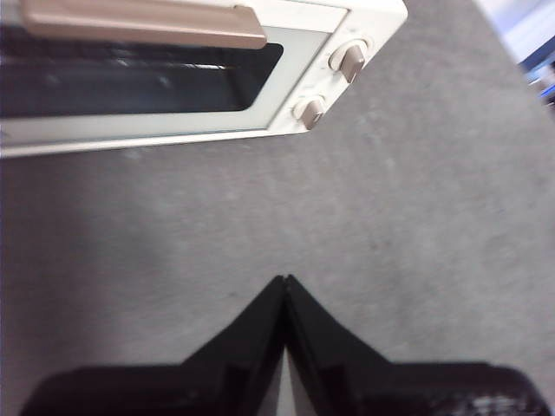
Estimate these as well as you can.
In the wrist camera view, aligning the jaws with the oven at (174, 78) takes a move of 8.8 cm to the left and 5.8 cm up.
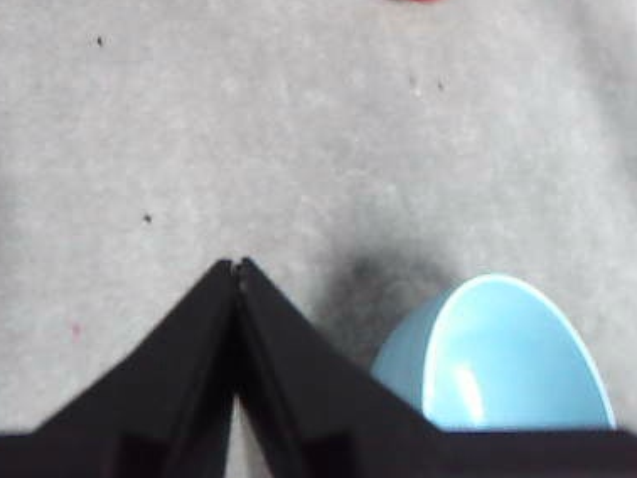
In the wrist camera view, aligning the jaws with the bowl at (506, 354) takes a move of 12.3 cm to the right and 14.8 cm down.
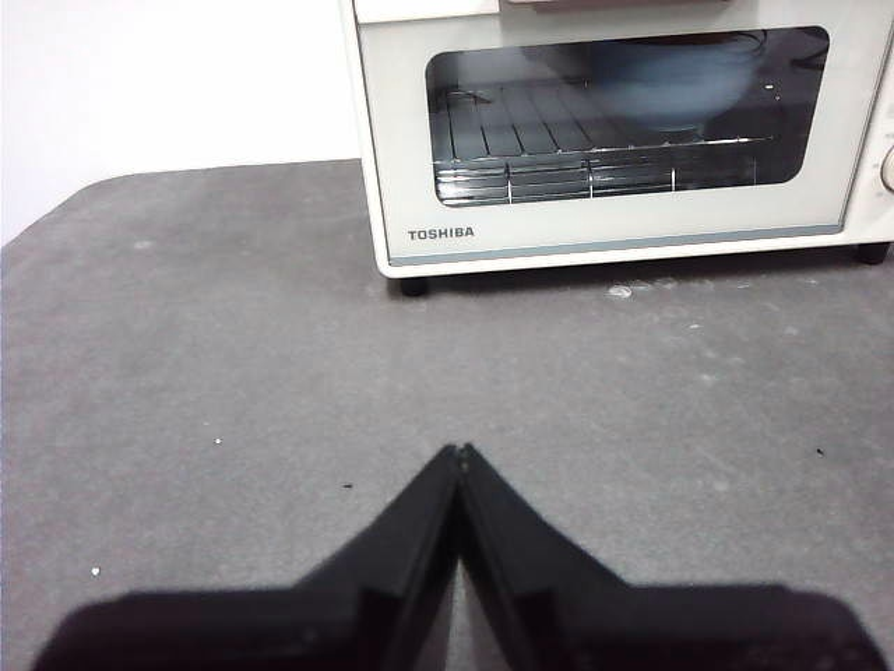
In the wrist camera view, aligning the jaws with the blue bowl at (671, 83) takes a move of 11.9 cm to the right and 7.9 cm up.
